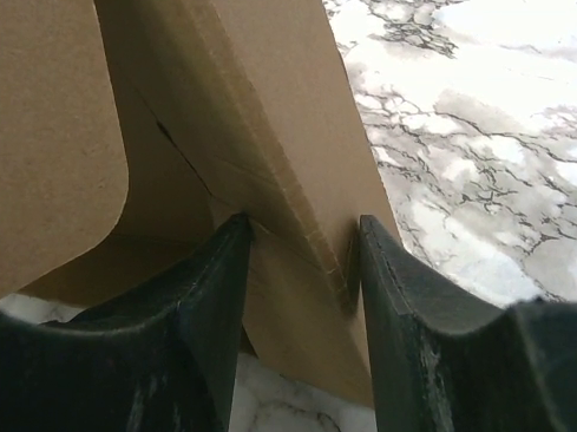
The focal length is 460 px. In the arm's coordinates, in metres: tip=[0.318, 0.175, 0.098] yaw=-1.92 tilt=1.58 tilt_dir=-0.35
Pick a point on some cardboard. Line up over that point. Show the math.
Cardboard: at (216, 31)
Spot straight below the gripper: (307, 225)
Gap right in the image: about 0.008 m, ignoring height (the point only appears left of the landing spot because of the viewpoint)
Gap up in the image: about 0.004 m
Image right, in the arm's axes = (cos(yaw), sin(yaw)) = (cos(-1.92), sin(-1.92)) = (-0.342, -0.940)
Image up, in the arm's axes = (-sin(yaw), cos(yaw)) = (0.940, -0.342)
Move = gap right * image right + gap up * image up = 0.008 * (-0.342, -0.940) + 0.004 * (0.940, -0.342) = (0.001, -0.009) m
Target = tip + move = (0.318, 0.175) + (0.001, -0.009) = (0.319, 0.166) m
Length of the move = sqrt(0.001^2 + (-0.009)^2) = 0.009 m
Lined up to begin with (within 0.02 m)? 0.009 < 0.02, so yes
